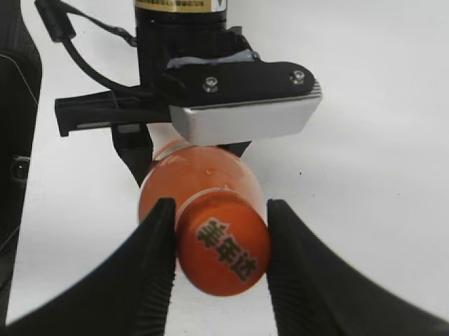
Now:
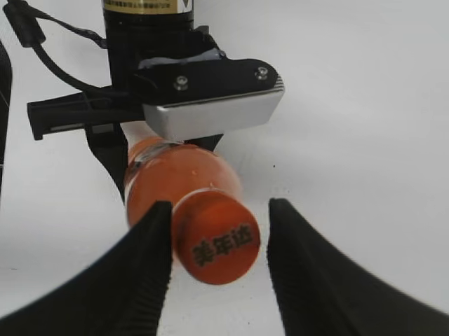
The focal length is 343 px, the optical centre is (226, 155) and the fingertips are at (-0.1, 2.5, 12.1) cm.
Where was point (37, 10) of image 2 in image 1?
[68, 6]
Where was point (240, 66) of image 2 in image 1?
[274, 69]
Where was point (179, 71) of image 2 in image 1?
[209, 72]
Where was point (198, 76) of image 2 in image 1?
[229, 78]
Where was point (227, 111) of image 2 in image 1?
[258, 116]
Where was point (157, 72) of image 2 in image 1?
[186, 72]
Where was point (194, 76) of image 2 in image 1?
[225, 78]
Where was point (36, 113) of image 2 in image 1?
[63, 109]
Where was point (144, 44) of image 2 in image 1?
[175, 44]
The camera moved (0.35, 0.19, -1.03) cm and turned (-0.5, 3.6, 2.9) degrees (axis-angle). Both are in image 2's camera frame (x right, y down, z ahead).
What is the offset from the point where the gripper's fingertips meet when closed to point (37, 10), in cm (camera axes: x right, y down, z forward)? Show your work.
Match in image 1: (68, 6)
Lens distortion: small
Corrected for the turn = (68, 6) rotated by (0.5, -3.6, -2.9) degrees = (33, 7)
Shift in x = 33 - 37 = -4 px, too small to triangulate
Depth by eye ~ 21.0 cm
Right of the camera ~ -11.4 cm
Down from the camera ~ -8.8 cm
From the fingertips = (right, down, depth) - fingertips = (-11.4, -8.8, 21.0) - (-0.1, 2.5, 12.1) = (-11.3, -11.3, 8.9) cm
If I closed now, would that point be between the fingertips? no
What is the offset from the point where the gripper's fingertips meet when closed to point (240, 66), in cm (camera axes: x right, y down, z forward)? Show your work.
Match in image 1: (274, 69)
Lens distortion: small
Corrected for the turn = (274, 69) rotated by (0.5, -3.6, -2.9) degrees = (248, 65)
Shift in x = 248 - 240 = 8 px, too small to triangulate
Depth by eye ~ 17.8 cm
Right of the camera = (x - centre x) * depth / focal length = (240 - 226) * 17.8 / 343 = 0.7 cm
Down from the camera = (y - centre y) * depth / focal length = (66 - 155) * 17.8 / 343 = -4.6 cm
From the fingertips = (right, down, depth) - fingertips = (0.7, -4.6, 17.8) - (-0.1, 2.5, 12.1) = (0.8, -7.1, 5.7) cm
If I closed now, would that point be between the fingertips? no
